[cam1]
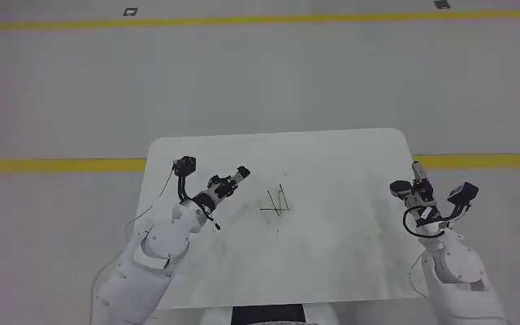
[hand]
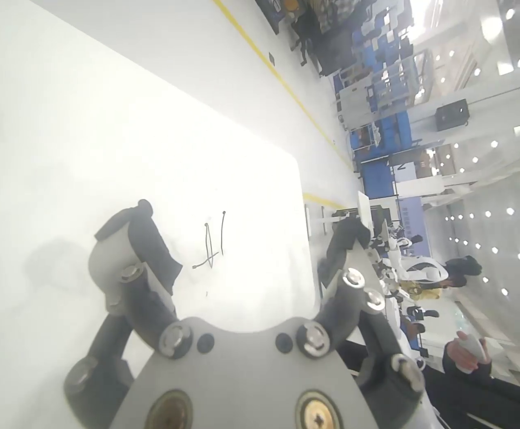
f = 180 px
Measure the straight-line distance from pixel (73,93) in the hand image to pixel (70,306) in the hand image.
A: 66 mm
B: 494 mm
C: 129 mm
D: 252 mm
D
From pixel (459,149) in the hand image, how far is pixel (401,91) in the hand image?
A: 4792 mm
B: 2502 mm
B
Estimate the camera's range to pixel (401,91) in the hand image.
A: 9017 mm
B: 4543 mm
B
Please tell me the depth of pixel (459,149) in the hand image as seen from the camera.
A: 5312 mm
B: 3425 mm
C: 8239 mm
A
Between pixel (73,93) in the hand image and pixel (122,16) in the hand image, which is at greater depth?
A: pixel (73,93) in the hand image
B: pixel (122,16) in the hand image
B
